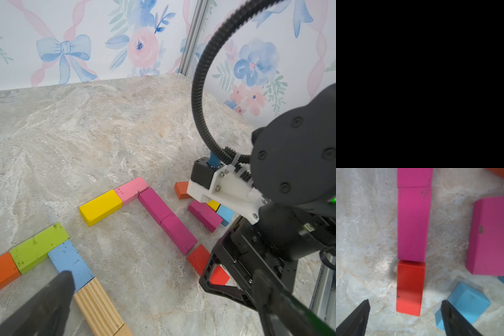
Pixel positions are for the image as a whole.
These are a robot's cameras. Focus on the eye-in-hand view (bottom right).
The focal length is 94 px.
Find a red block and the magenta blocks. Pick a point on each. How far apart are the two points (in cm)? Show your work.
Red block: pixel (410, 285), depth: about 10.3 cm
Magenta blocks: pixel (413, 223), depth: about 8.5 cm
Difference in the image plane: about 5.8 cm
Depth difference = 10.3 - 8.5 = 1.8 cm
Distance = sqrt(difference in the image plane^2 + depth difference^2) = sqrt(5.8^2 + 1.8^2) = 6.1 cm
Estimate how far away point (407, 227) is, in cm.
8.8
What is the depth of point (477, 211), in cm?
7.9
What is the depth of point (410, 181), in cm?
7.7
